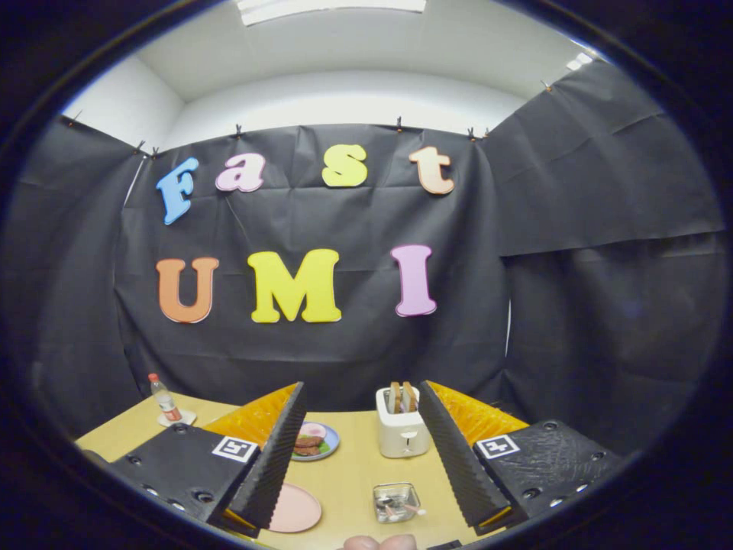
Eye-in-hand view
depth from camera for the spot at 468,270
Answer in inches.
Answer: 36.7 in.
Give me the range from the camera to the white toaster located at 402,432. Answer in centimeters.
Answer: 42.6 cm.
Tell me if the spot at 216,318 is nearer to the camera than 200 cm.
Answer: Yes.
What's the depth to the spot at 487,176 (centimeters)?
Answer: 94.5 cm.
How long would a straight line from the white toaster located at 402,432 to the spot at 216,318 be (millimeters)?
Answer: 826 mm.
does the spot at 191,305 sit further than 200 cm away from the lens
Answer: No.
